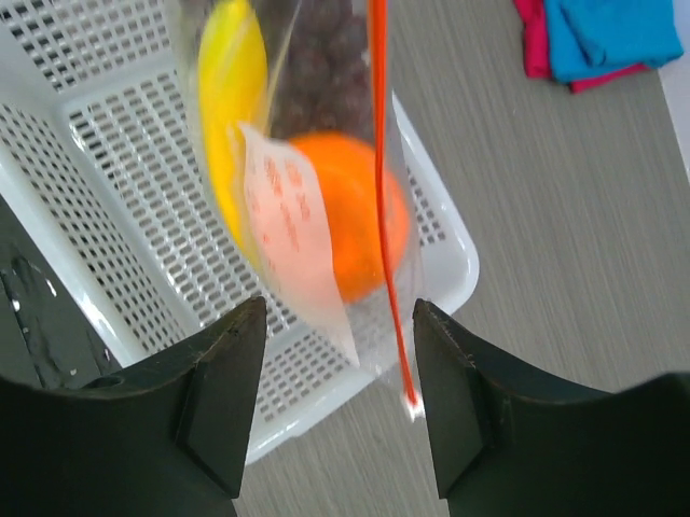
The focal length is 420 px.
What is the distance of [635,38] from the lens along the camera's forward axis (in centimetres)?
50.4

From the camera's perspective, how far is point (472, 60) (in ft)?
1.592

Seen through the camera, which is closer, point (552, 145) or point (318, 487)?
point (318, 487)

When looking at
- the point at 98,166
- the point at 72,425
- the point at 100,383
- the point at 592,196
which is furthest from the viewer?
the point at 592,196

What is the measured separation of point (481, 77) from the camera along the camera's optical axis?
1.601 ft

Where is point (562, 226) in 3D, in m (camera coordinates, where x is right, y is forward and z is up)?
(0.266, 0.517, 0.039)

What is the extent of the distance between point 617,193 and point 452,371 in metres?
0.573

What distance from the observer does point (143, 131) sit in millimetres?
365

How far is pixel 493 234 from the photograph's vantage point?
0.483 meters

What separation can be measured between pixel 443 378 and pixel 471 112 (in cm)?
44.2

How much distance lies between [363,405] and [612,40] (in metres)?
0.506

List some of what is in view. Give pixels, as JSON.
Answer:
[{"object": "curved yellow banana", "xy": [231, 86]}]

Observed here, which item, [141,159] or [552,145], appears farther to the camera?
[552,145]

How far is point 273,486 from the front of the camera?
39.2 centimetres

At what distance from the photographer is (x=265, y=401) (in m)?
0.323

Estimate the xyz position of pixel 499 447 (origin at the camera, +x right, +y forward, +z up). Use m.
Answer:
(0.024, 0.067, -0.030)

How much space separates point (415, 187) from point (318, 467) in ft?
0.919

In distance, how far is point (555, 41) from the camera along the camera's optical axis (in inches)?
19.11
